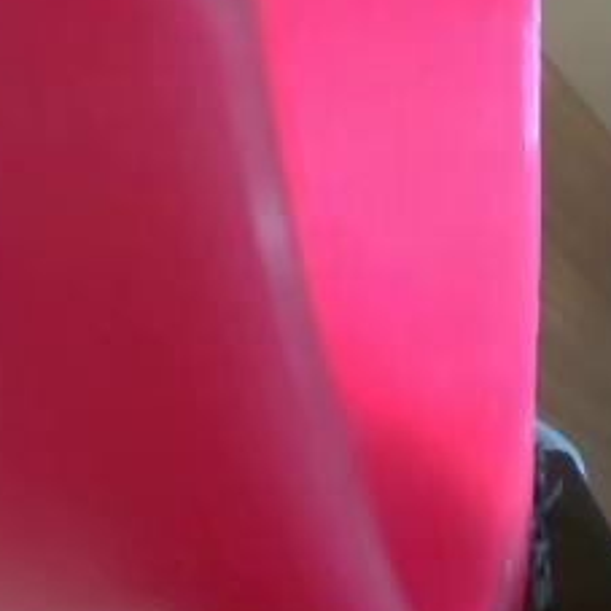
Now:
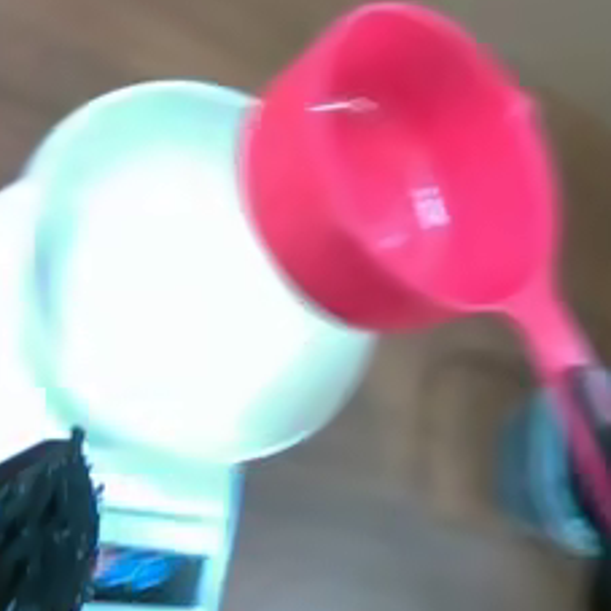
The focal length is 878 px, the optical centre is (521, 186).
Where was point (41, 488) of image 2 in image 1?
on the gripper
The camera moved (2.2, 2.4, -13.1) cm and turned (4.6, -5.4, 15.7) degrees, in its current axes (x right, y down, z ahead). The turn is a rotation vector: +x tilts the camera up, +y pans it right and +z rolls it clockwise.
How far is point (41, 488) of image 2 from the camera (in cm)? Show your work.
Match in image 1: it moves with the camera, so can't triangulate
Estimated depth ≈ 8.5 cm
